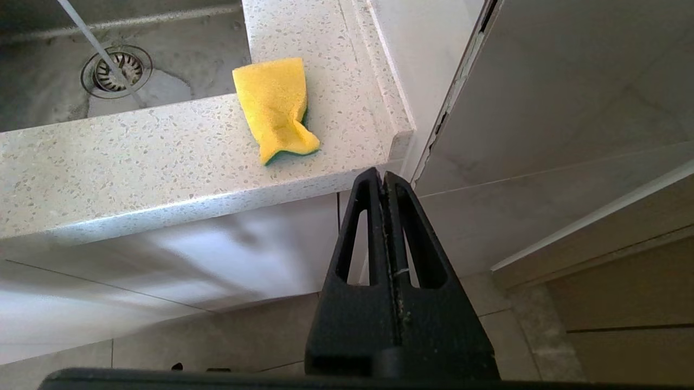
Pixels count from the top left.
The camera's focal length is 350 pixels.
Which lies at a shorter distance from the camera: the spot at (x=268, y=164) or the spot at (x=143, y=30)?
The spot at (x=268, y=164)
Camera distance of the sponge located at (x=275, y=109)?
About 274 mm
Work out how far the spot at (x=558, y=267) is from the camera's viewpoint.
About 745 mm
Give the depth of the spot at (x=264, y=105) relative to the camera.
About 271 mm
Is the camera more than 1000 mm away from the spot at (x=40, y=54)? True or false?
False
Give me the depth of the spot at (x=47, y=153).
About 272 mm
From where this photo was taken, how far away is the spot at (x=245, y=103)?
About 274 mm
